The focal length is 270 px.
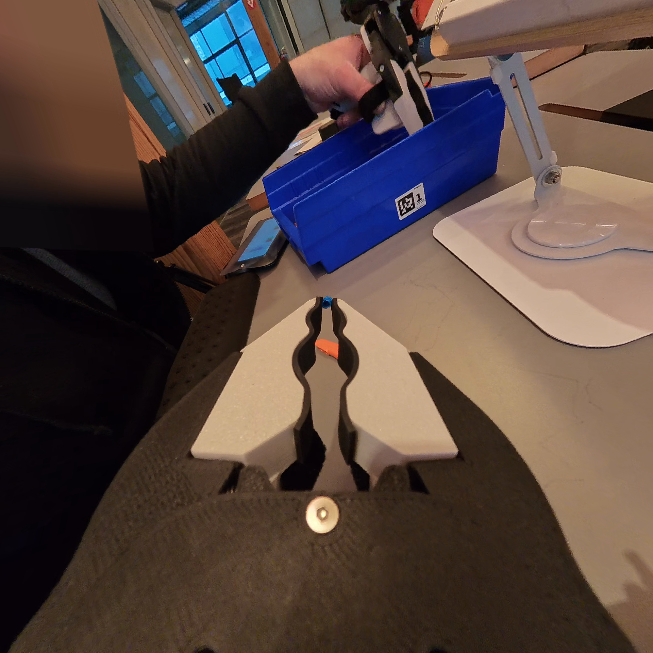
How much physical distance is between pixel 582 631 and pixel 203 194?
0.482m

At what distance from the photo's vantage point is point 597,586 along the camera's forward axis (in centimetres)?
11.7

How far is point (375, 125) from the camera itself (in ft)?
1.226

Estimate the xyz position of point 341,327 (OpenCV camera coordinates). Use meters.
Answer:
(0.006, 0.000, 0.113)

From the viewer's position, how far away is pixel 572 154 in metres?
0.329

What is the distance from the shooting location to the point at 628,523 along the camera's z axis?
125 mm

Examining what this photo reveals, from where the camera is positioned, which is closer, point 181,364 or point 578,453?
point 578,453

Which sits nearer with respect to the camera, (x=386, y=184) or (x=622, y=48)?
(x=386, y=184)

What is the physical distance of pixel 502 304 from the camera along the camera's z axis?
230mm

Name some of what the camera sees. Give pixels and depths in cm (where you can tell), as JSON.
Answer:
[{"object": "bin", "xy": [371, 197], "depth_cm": 31.9}, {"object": "small blue pin", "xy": [326, 303]}, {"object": "tablet", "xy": [261, 244], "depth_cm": 48.8}, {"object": "white sticker", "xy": [409, 201], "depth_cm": 34.4}]

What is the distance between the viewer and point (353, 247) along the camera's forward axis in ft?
1.158

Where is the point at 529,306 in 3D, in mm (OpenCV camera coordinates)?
(159, -15, 215)

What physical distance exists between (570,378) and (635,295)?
0.080m

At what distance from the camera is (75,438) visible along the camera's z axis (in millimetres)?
230

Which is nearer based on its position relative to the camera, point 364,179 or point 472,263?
point 472,263

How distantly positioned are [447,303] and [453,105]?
317mm

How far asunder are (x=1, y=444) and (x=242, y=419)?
0.797ft

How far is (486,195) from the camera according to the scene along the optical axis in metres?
0.345
